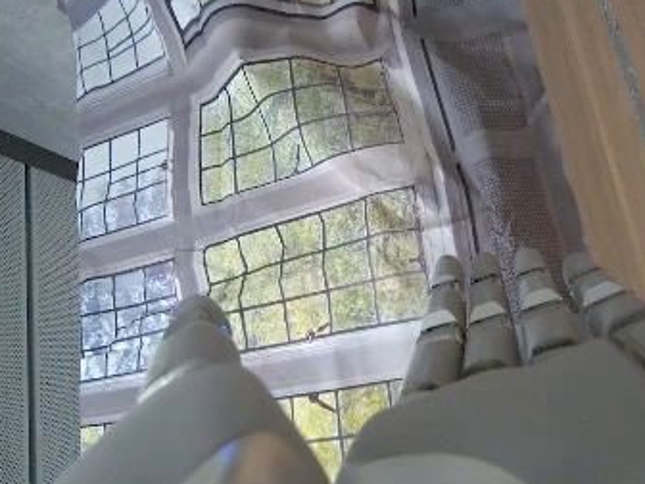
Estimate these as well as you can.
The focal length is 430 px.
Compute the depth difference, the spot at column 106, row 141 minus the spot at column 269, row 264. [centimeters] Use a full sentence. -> The camera's distance to the spot at column 106, row 141 is greater than its distance to the spot at column 269, row 264 by 23.7cm.
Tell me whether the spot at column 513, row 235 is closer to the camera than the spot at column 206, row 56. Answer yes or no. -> yes
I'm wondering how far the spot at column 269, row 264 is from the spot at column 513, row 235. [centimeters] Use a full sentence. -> The direct distance between the spot at column 513, row 235 and the spot at column 269, row 264 works out to 34.3cm.
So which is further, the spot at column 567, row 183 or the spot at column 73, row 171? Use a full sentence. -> Comparing how far the spot at column 567, row 183 and the spot at column 73, row 171 are from the camera, the farther is the spot at column 73, row 171.
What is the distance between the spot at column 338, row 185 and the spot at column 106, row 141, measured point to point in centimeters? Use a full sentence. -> The straight-line distance between the spot at column 338, row 185 and the spot at column 106, row 141 is 49.7cm.
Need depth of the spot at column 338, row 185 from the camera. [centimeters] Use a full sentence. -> The range from the camera to the spot at column 338, row 185 is 59.9cm.
